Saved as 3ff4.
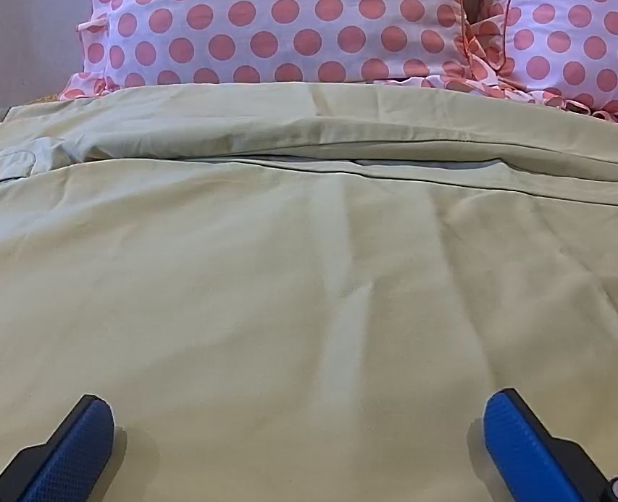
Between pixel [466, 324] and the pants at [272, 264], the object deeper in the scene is the pants at [272, 264].
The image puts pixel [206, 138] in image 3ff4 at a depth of 9.9 inches.
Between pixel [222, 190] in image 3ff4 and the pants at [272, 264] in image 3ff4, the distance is 2.7 inches.
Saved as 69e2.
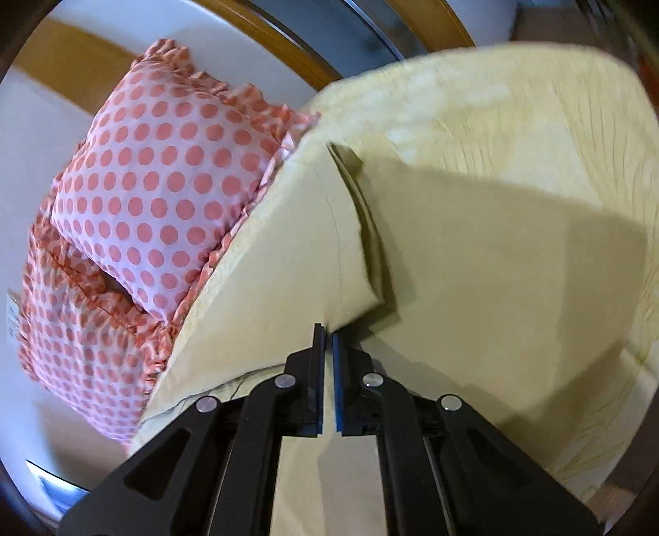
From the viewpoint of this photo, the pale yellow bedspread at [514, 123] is 3.9 inches away.
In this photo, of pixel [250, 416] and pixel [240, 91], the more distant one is pixel [240, 91].
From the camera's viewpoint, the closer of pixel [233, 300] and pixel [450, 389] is pixel [450, 389].
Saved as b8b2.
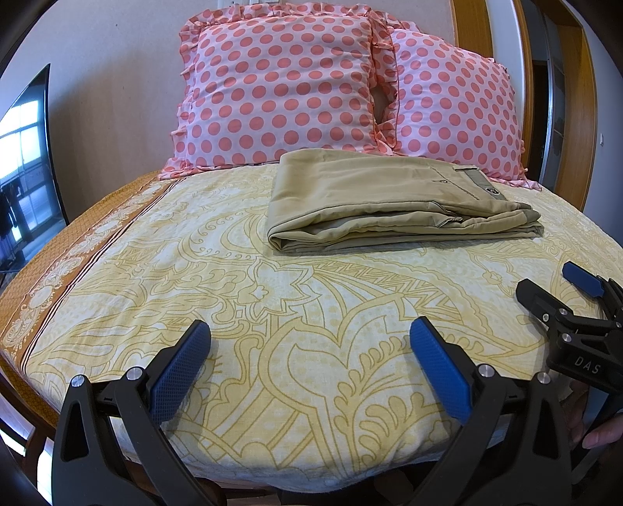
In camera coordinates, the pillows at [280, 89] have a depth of 15.5 inches.
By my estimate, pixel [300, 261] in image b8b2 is 6.7 inches from the camera.
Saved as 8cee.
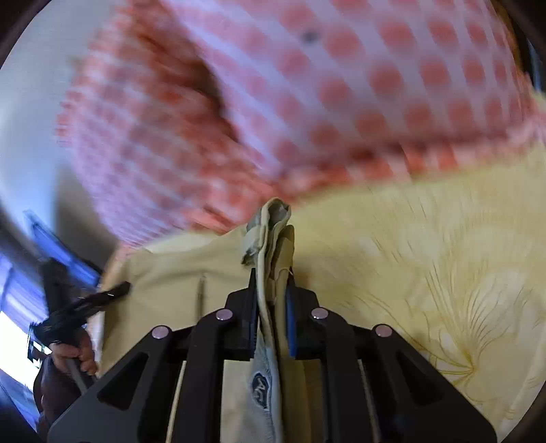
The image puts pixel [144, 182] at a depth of 11.4 inches.
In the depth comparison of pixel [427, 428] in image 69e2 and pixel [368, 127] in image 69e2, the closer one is pixel [427, 428] in image 69e2.
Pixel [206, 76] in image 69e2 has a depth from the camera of 13.5 inches.
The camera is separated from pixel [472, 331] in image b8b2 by 4.3 inches.
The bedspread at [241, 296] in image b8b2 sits 5.5 inches from the camera.
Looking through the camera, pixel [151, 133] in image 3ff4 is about 10.0 inches away.
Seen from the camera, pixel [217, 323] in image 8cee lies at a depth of 2.9 inches.
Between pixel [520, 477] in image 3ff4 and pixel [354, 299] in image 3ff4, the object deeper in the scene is pixel [354, 299] in image 3ff4.
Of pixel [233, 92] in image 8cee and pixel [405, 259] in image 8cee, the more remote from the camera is pixel [233, 92] in image 8cee.
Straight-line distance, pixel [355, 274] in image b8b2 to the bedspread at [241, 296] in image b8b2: 2.9 inches.
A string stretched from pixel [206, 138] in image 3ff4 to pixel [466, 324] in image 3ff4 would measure 7.1 inches.
